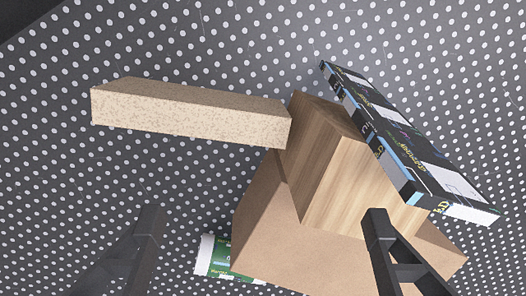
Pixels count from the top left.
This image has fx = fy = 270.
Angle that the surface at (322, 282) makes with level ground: 0 deg
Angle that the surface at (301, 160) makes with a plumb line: 0 deg
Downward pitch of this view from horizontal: 67 deg
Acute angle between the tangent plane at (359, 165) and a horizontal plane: 0 deg
